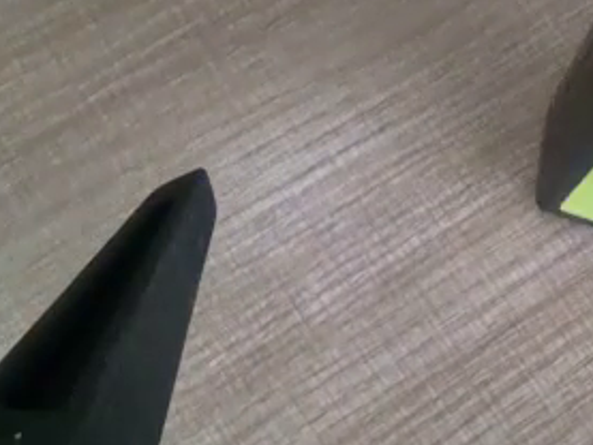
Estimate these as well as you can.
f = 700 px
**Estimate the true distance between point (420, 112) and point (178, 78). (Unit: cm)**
6.7 cm

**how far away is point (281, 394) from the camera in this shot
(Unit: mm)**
180 mm

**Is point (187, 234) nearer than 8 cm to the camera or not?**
no

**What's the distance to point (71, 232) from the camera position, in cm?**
19.4 cm

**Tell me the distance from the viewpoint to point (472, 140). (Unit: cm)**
18.8 cm

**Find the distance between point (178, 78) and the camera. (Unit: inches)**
7.9 in

